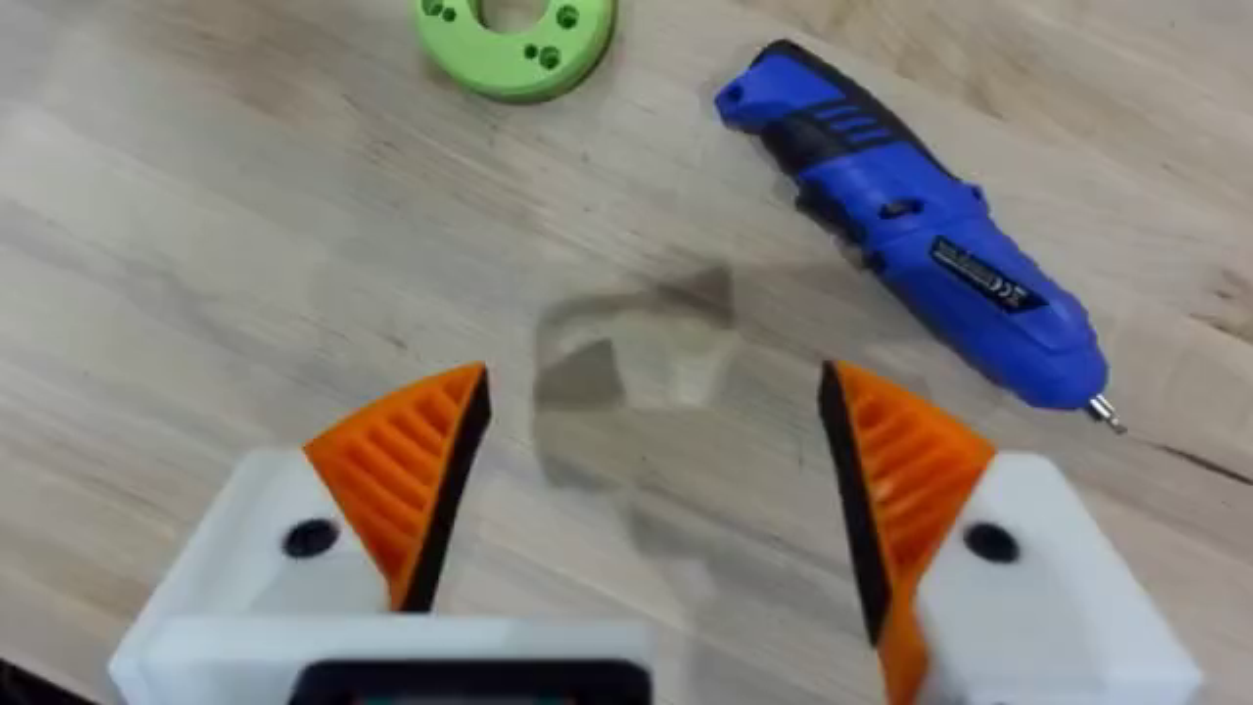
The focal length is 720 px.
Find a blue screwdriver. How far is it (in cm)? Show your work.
Pixel: (881, 192)
Endpoints: (894, 292), (984, 194)
Size in the image = √((984 - 894)² + (292 - 194)²) = 133 px
True size ≈ 5.1 cm
Distance = focal length × true size / size in the image = 720 × 5.1 / 133 = 27.6 cm
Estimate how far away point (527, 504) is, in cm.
35.4
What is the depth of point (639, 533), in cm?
35.1
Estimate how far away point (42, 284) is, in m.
0.36
